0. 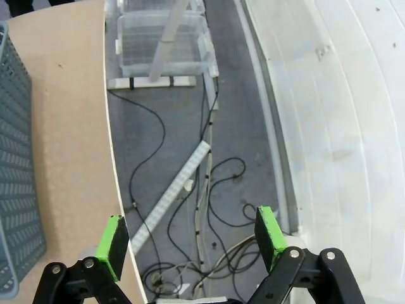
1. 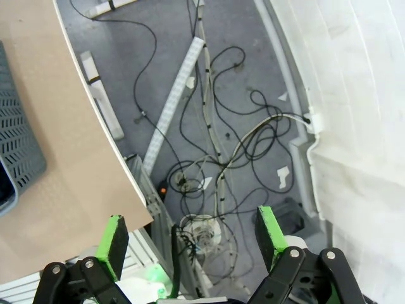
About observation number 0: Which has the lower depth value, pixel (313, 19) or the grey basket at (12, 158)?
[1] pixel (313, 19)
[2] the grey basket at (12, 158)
2
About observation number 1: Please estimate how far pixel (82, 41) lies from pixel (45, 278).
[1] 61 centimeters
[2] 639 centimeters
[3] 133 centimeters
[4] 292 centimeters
3
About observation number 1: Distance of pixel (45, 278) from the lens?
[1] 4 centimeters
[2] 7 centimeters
2
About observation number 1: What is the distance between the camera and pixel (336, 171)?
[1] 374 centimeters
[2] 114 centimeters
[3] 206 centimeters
2
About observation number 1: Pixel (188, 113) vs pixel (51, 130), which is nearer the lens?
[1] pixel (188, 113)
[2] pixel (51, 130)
2
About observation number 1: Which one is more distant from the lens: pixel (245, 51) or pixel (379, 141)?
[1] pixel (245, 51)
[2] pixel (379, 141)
1
